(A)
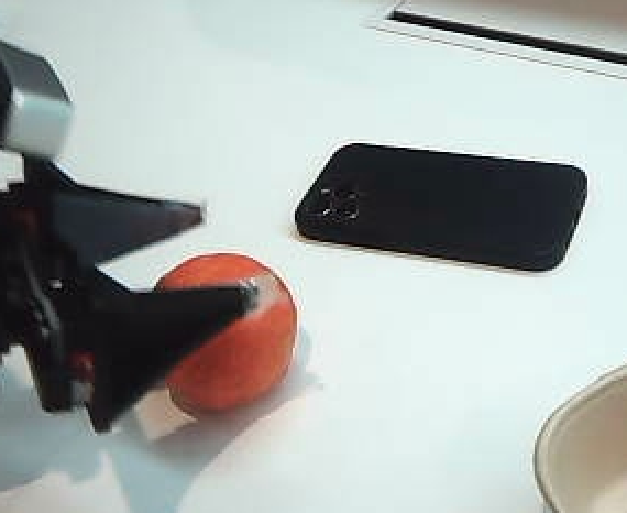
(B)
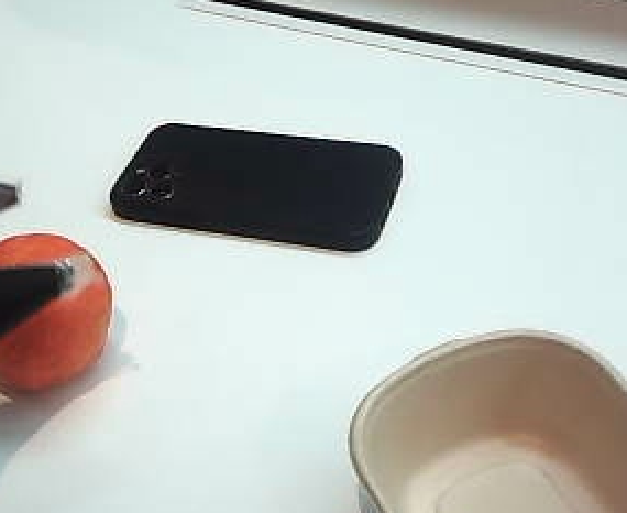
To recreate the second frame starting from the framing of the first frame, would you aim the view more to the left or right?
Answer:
right
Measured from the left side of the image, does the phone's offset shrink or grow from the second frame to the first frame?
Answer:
grow
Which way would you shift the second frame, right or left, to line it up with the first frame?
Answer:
right
